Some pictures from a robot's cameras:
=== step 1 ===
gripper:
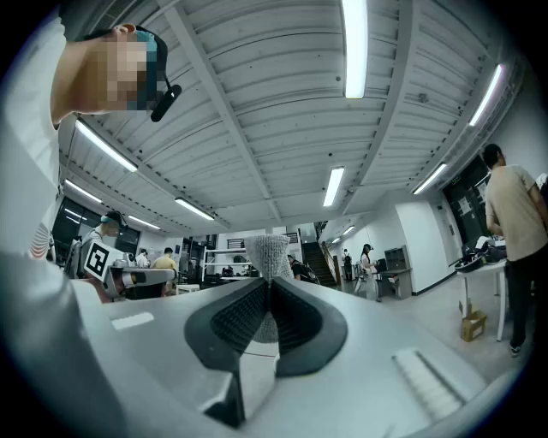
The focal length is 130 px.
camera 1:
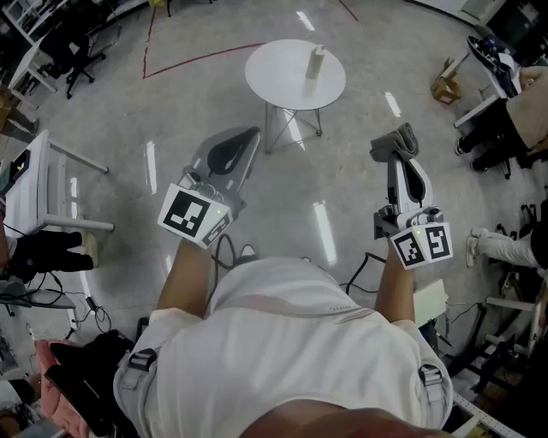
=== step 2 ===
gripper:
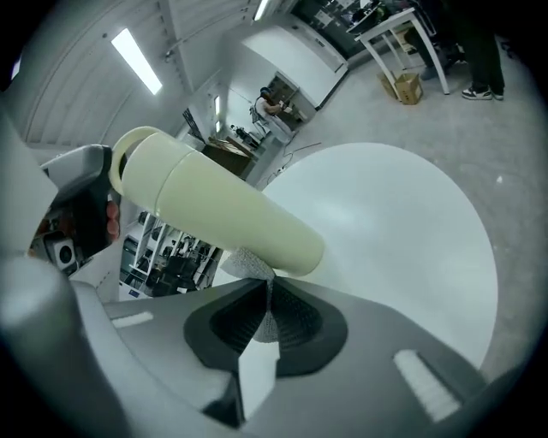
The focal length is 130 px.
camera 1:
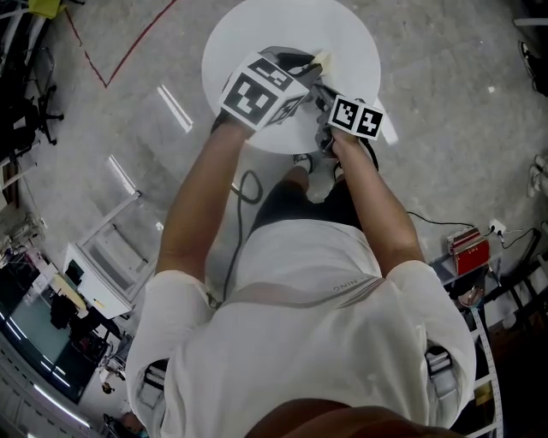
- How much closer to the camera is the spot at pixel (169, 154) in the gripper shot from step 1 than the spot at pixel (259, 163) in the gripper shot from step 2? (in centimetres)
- 161 cm
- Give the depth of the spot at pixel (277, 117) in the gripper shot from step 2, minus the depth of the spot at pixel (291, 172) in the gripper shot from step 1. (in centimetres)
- 69 cm
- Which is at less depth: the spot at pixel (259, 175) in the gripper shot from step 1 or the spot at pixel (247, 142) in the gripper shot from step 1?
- the spot at pixel (247, 142) in the gripper shot from step 1
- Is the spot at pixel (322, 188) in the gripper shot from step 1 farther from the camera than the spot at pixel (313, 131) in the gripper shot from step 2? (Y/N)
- Y
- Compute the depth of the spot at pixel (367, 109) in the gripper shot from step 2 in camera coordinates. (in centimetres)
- about 113 cm
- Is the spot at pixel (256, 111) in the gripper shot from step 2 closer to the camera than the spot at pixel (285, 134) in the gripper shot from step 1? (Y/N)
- N
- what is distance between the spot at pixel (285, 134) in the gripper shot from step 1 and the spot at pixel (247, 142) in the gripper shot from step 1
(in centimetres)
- about 56 cm
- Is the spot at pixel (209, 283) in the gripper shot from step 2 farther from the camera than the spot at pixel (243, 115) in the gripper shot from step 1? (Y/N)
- Y
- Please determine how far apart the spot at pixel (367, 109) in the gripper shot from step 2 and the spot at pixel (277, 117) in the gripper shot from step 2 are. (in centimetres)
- about 265 cm
